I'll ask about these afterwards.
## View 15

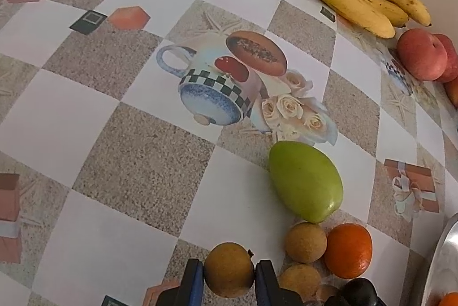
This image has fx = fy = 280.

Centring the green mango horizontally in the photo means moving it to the left.
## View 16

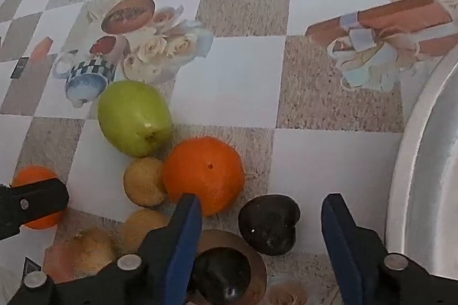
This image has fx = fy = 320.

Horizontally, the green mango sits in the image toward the left.
